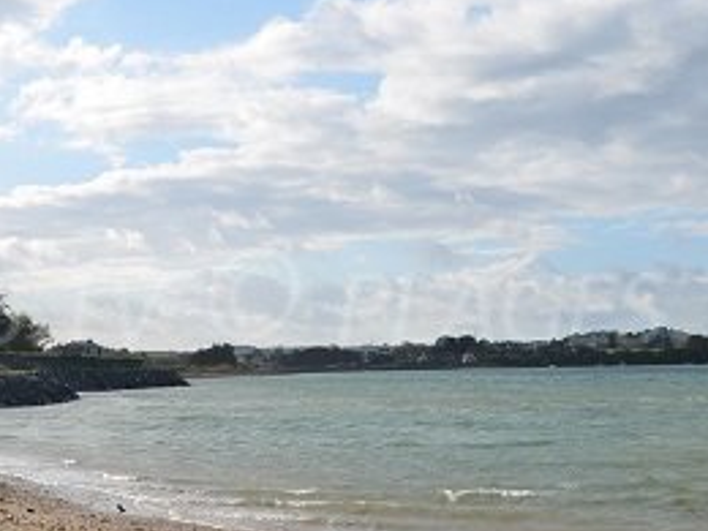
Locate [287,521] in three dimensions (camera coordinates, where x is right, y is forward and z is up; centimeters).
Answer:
(-131, 2442, -504)

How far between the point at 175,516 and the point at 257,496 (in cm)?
364

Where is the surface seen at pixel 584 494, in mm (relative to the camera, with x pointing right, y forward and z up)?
(5078, 27550, -5059)

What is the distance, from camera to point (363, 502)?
1070 inches

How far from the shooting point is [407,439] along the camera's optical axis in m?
47.5

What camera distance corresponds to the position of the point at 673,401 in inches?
3017

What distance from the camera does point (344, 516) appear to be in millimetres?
25200

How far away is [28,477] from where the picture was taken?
111 ft

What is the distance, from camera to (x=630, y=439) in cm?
4344

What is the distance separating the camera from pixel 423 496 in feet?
91.6

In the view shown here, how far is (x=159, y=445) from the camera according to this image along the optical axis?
47.4 metres

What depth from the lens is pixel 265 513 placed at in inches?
1013

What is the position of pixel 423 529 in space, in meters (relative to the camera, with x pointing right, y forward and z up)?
(1.29, 23.05, -4.90)
